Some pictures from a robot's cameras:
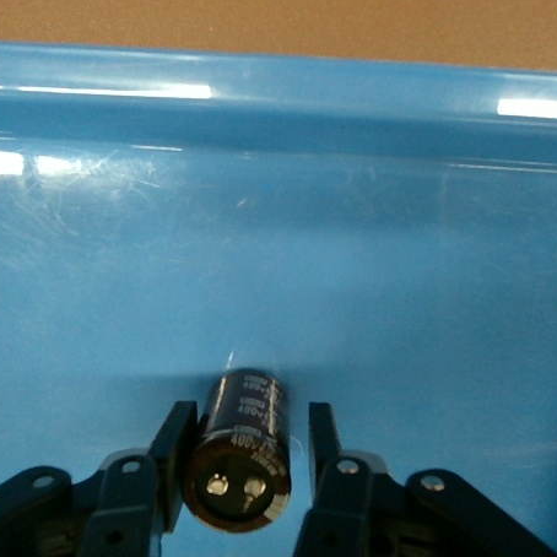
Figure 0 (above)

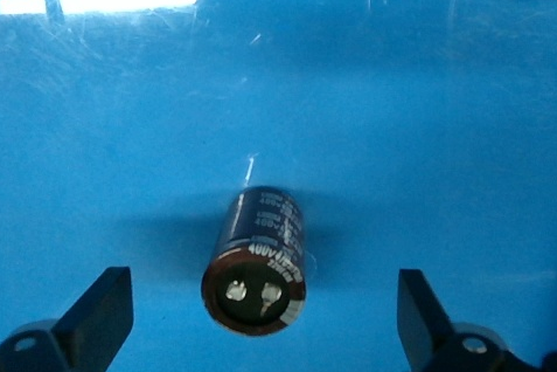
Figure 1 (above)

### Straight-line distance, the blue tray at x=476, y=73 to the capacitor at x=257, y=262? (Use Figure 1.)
I'd say 10.1 centimeters.

